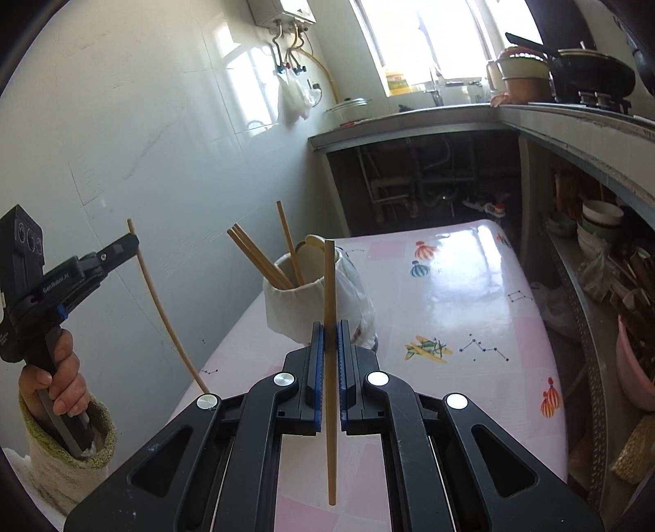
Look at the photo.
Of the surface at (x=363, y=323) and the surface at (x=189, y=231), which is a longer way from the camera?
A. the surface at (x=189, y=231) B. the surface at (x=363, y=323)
A
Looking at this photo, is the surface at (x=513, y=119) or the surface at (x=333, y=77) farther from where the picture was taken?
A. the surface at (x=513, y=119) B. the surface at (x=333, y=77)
B
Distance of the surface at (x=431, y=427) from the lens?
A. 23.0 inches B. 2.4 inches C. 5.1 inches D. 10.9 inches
B
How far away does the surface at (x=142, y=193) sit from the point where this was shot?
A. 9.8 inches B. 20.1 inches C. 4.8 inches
B
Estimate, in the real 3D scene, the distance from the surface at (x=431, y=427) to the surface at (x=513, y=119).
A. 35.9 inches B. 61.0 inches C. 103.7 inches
A
